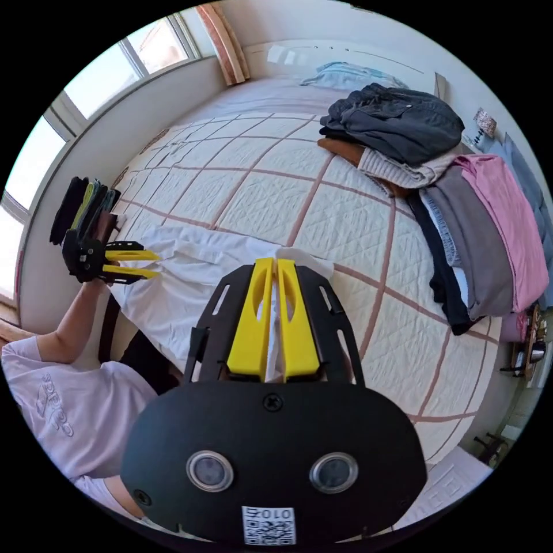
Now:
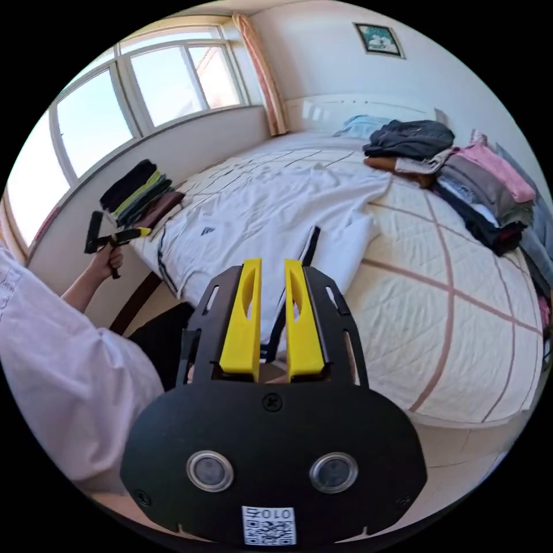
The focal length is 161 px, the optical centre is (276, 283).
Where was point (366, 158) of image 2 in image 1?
[321, 138]
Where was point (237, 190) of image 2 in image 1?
[160, 210]
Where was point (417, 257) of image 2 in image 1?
hidden
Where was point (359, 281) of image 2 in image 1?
hidden
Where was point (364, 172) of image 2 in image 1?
[313, 165]
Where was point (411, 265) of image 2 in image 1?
hidden
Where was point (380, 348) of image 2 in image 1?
hidden
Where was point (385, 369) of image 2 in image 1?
hidden
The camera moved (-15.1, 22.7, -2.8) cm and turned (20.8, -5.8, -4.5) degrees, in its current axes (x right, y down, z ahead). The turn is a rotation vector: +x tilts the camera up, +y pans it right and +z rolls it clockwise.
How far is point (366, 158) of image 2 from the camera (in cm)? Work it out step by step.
Match in image 1: (321, 138)
Lens distortion: too large to triangulate
Depth ≈ 44.1 cm
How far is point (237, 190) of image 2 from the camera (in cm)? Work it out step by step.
Match in image 1: (160, 210)
Lens distortion: too large to triangulate
Depth ≈ 48.4 cm
